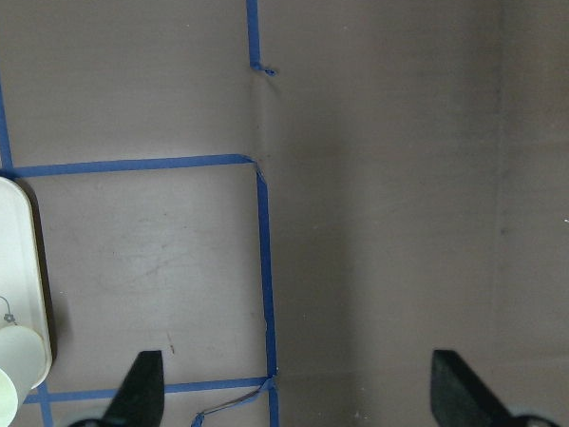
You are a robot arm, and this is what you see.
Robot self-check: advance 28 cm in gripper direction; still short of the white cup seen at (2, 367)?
No
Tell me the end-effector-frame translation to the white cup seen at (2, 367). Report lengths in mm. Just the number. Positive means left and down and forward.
(+238, +107, +198)
